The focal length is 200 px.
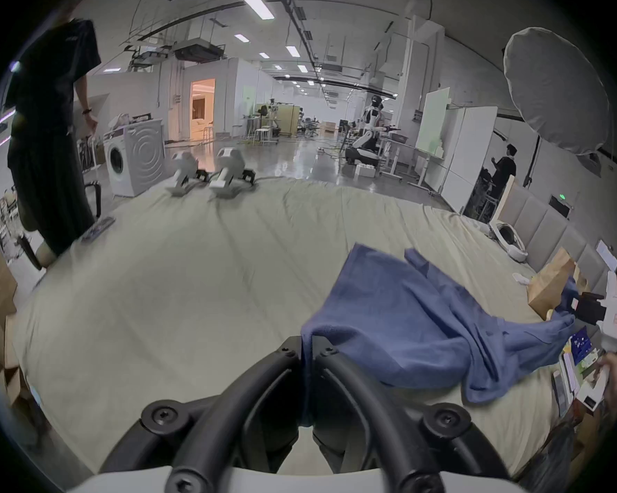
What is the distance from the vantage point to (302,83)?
5273mm

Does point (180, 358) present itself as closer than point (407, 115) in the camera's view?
Yes

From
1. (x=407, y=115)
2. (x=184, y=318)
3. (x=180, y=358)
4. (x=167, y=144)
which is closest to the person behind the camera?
(x=180, y=358)

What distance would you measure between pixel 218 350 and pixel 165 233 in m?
0.38

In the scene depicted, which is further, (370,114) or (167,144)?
(167,144)

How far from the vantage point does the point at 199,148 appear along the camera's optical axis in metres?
4.37

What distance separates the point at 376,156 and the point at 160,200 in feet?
12.72

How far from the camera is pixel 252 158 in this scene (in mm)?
3589

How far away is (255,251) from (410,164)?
5.13 metres

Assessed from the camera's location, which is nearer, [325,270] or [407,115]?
[325,270]

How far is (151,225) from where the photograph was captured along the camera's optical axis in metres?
0.47

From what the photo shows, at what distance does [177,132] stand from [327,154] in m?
5.33

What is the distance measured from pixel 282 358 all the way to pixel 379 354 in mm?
173

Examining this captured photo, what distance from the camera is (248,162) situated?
10.851 ft

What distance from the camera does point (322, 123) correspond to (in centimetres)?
575.8

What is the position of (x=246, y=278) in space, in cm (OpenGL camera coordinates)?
(-12.0, -6.1, -36.2)

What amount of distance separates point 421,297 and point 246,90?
24.949 ft

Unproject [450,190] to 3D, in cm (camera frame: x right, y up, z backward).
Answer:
(238.7, 97.1, -268.4)

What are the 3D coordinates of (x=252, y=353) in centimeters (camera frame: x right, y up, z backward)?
(-7.9, -15.2, -24.6)

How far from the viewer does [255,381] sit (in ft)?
0.20

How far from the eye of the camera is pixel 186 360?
0.700ft

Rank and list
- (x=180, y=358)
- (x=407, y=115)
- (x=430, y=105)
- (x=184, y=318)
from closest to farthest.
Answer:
(x=180, y=358) → (x=184, y=318) → (x=430, y=105) → (x=407, y=115)

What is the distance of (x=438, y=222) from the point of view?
763mm
